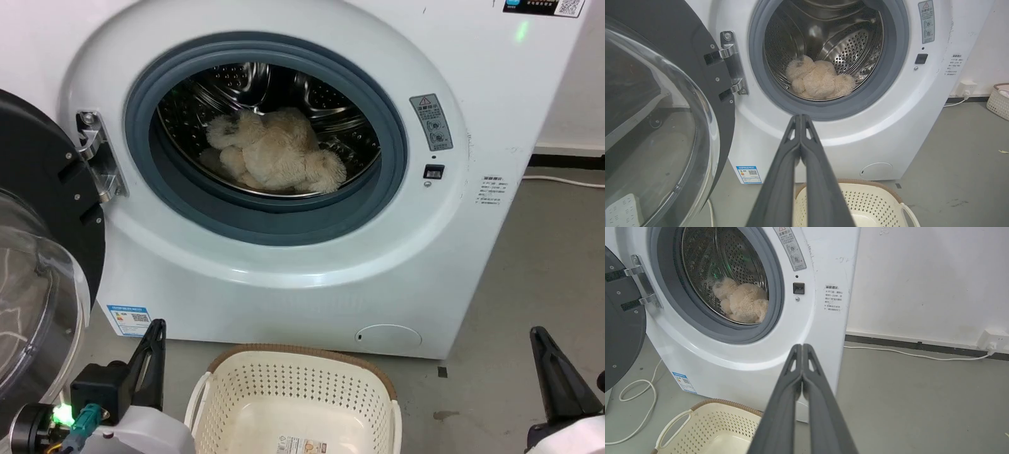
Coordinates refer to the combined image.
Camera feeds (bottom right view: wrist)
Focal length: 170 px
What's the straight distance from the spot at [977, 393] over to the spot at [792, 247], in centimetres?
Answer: 90.1 cm
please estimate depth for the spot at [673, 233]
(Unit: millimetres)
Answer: 368 mm
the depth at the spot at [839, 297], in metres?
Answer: 0.304 m
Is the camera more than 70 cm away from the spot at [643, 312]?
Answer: No
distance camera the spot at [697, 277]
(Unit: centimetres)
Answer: 47.8 cm
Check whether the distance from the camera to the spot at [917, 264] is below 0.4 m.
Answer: No
